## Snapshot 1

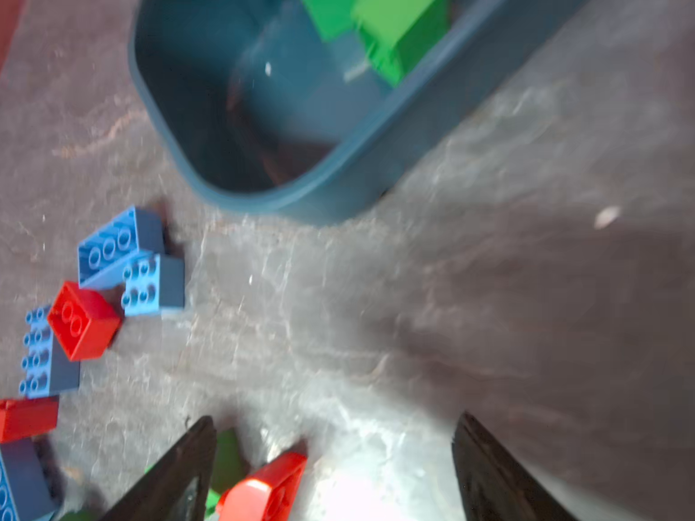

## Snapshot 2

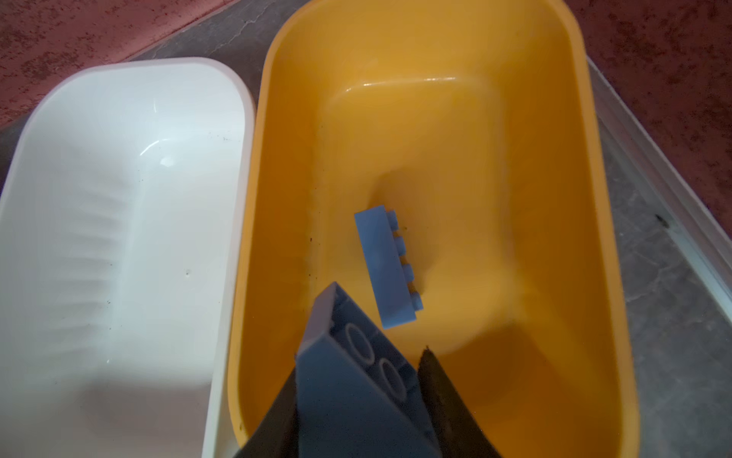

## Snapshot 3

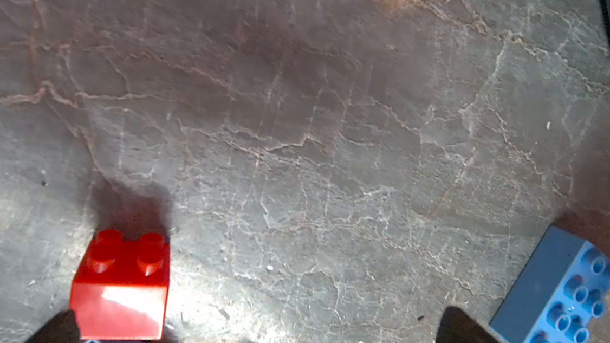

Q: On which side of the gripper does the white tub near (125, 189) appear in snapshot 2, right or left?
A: Left
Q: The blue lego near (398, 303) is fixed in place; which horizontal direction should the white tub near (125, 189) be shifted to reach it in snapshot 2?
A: Right
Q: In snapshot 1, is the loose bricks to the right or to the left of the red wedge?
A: Left
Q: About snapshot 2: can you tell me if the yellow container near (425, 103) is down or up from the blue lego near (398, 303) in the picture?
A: Up
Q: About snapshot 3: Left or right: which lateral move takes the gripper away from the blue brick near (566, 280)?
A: Left
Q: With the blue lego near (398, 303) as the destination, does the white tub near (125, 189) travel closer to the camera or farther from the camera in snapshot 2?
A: Closer
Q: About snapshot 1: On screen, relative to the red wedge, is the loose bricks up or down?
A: Up
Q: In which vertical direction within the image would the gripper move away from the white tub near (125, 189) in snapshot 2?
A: Down
